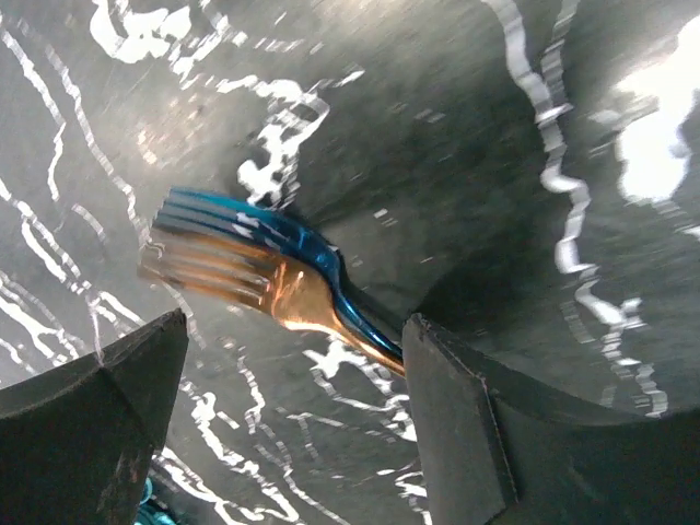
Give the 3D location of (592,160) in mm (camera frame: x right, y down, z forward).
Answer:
(56, -24, 113)

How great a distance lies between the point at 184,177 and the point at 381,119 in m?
0.07

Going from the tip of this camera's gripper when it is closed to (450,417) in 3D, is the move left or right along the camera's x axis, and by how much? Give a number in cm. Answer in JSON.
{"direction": "right", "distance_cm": 4.0}

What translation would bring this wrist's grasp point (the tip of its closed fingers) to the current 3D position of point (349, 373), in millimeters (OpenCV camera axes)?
(18, 22, 27)

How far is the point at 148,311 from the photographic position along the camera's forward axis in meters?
0.19

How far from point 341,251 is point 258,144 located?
0.131 feet

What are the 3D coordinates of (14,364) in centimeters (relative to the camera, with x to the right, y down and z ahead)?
(-18.6, 5.7, 24.7)

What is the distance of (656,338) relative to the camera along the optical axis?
0.13m

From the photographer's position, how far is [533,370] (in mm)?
150

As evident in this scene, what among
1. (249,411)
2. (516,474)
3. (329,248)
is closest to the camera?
(516,474)

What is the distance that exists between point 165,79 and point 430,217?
84 mm

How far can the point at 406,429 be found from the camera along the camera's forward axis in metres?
0.18

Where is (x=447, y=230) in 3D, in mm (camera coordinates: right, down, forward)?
(27, -9, 133)

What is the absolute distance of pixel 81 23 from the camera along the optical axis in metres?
0.13

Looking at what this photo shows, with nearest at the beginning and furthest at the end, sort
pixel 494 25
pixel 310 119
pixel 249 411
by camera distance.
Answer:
pixel 494 25
pixel 310 119
pixel 249 411

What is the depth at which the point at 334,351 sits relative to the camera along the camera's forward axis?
0.561 ft

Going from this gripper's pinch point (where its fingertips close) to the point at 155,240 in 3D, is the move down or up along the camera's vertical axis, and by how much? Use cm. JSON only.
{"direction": "up", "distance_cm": 2.7}

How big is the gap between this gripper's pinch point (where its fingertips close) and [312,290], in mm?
13

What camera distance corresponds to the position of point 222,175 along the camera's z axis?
0.14 meters

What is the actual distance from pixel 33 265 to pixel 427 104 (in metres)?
0.18

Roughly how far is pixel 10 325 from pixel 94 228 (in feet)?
0.34

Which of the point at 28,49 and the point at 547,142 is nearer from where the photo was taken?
the point at 547,142

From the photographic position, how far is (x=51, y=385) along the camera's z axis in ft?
0.27

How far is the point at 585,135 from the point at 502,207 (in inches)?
0.98

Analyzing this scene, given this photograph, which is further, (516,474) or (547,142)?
(547,142)

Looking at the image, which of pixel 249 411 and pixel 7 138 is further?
pixel 249 411

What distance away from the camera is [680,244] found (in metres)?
0.12
